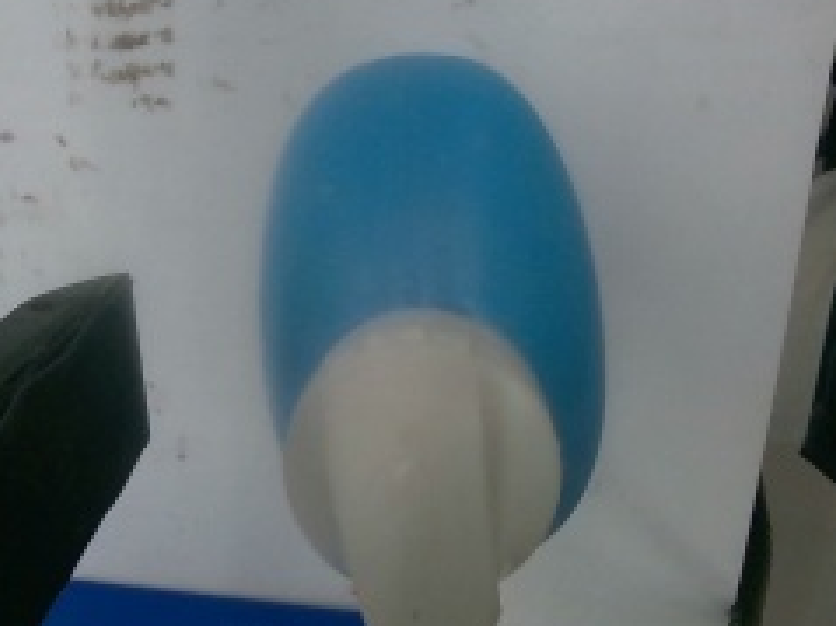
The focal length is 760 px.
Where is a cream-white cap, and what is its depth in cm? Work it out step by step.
Location: (428, 361)
Endpoints: (343, 339), (502, 578)
Apparent size = √((502 - 343)² + (578 - 339)²) = 287 px
True size ≈ 3.3 cm
Depth = focal length · true size / apparent size = 760 · 3.3 / 287 = 8.7 cm
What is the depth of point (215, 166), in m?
0.273
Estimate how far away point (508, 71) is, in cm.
25.8
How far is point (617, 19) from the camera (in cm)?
25.1
